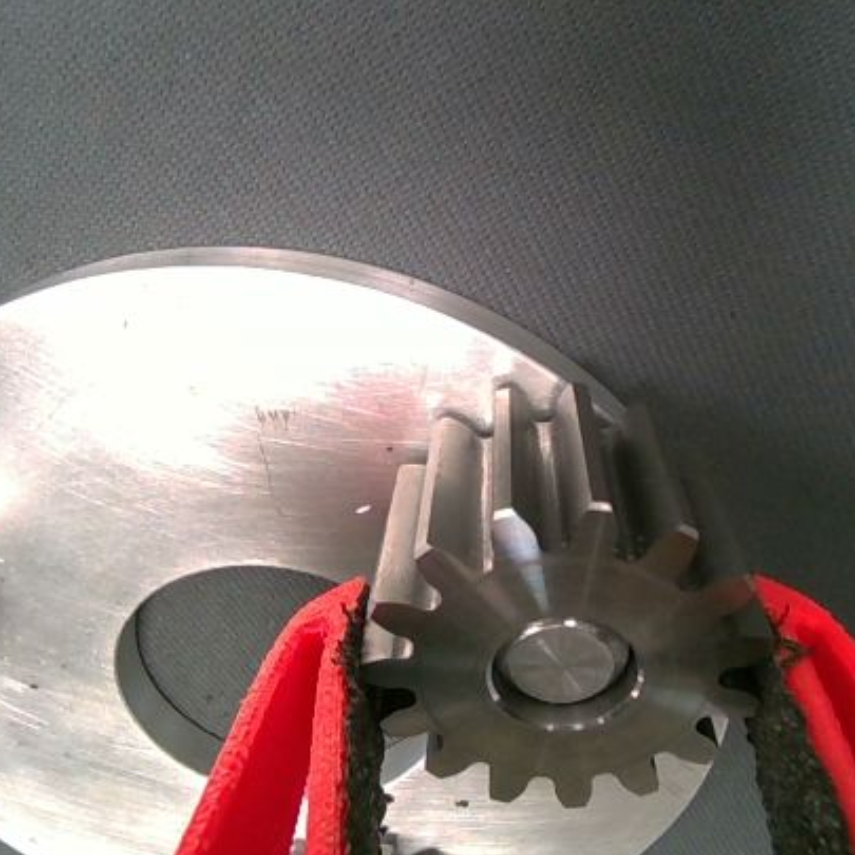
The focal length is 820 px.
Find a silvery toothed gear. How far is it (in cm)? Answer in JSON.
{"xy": [558, 644], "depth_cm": 8.1}
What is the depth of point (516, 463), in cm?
8.3
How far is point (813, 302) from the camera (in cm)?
9.3
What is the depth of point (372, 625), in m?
0.087
